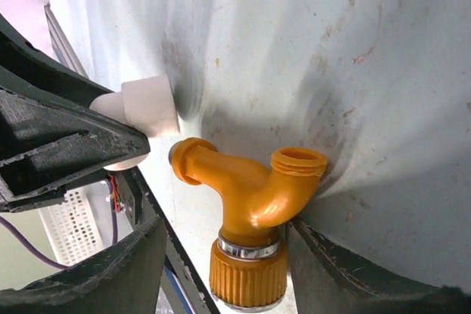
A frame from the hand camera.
**I need to center on the orange faucet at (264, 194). Shift left or right?**
That's right.

